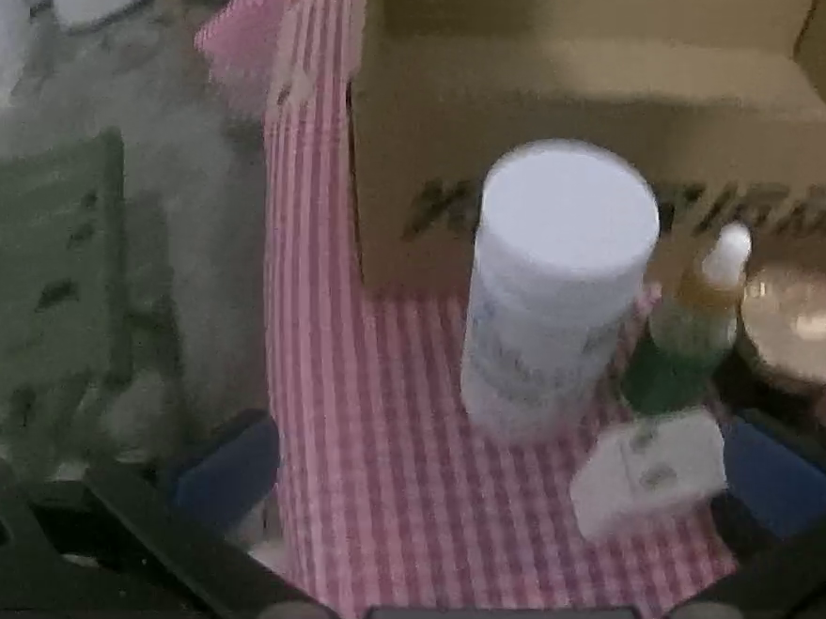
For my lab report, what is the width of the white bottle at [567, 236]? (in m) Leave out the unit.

0.048

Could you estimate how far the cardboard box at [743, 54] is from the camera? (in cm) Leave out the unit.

47.0

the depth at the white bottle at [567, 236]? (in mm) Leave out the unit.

194

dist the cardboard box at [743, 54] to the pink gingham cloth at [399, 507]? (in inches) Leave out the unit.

15.4

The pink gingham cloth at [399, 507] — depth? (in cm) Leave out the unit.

24.2

